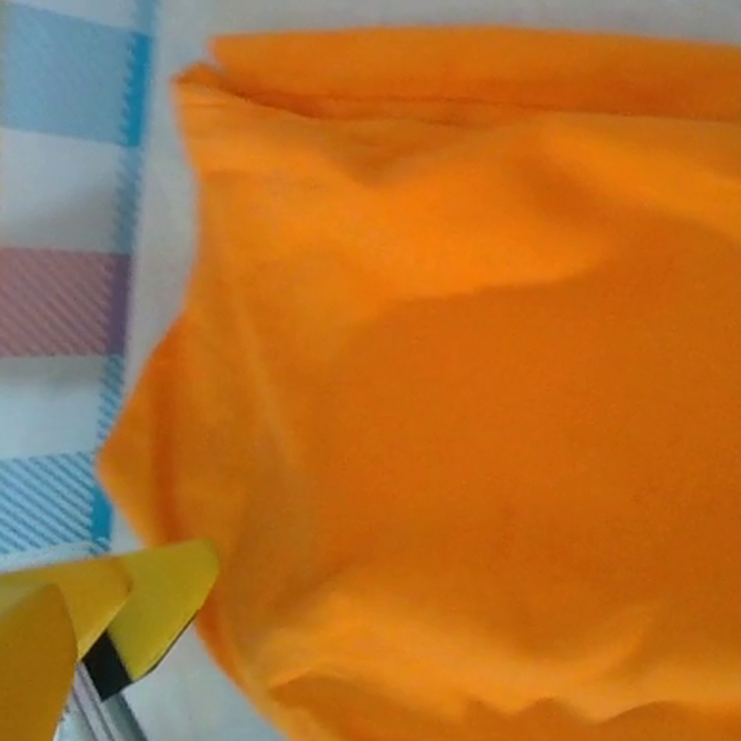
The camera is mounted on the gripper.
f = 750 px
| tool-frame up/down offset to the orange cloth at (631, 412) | Down by 3.6 cm. |
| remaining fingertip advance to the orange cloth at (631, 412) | 10.6 cm. |
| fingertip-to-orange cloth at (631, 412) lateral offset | Right by 5.2 cm. |
